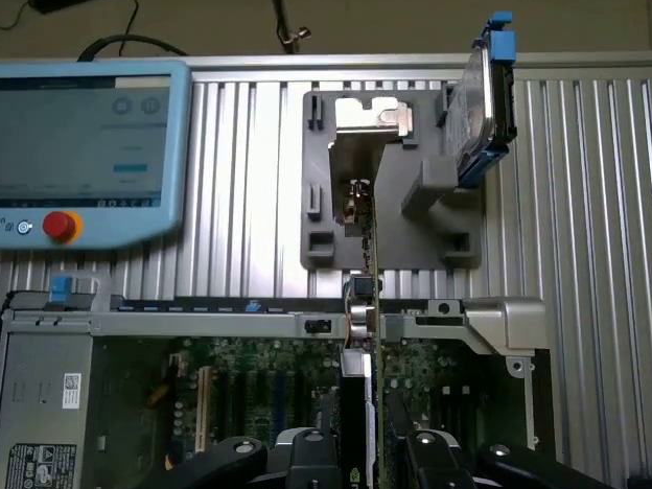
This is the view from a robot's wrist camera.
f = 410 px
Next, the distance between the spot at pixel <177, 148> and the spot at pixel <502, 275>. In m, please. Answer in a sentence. A string stretched from the spot at pixel <177, 148> to the spot at pixel <502, 275> would measure 0.401 m.
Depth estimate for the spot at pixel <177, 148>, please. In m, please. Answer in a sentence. Seen from the camera, the spot at pixel <177, 148> lies at a depth of 0.472 m.
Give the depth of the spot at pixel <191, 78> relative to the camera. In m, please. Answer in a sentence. The scene depth at the spot at pixel <191, 78> is 0.526 m.
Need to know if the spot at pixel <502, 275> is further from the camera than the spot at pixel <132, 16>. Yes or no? no
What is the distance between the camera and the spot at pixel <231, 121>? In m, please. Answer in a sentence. Seen from the camera, the spot at pixel <231, 121> lies at a depth of 0.513 m.
